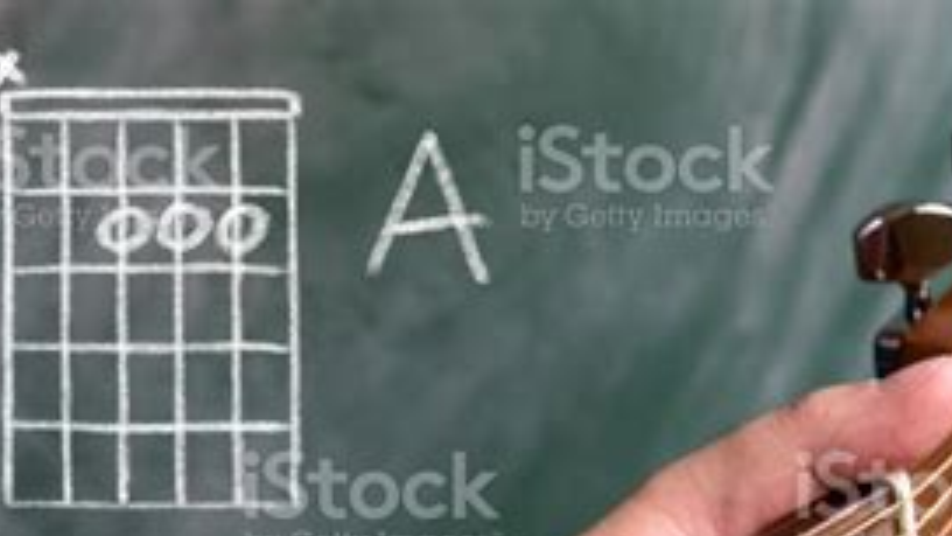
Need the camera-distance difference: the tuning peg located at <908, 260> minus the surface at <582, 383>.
-1.4 feet.
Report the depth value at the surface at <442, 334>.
4.3 feet.
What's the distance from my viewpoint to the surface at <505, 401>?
4.3 feet.
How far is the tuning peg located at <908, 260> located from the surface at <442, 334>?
1.4 feet.
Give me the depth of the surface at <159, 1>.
4.3 feet.
